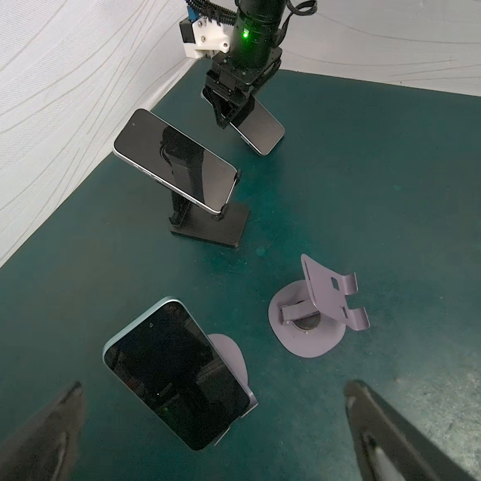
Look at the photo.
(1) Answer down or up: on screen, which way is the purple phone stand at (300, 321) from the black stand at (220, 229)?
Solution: Down.
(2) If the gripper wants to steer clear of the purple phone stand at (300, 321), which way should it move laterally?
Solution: Left.
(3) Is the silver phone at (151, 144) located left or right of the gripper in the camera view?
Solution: Left.
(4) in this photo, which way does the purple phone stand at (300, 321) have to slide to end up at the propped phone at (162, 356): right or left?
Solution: Left.
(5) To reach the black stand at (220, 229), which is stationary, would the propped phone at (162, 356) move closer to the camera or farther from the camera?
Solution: Farther.
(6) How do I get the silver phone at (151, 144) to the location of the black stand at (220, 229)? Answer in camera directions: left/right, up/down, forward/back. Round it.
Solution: Right: 8 cm / down: 9 cm / forward: 8 cm.
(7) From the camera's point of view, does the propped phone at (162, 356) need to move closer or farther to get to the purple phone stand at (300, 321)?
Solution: Farther.
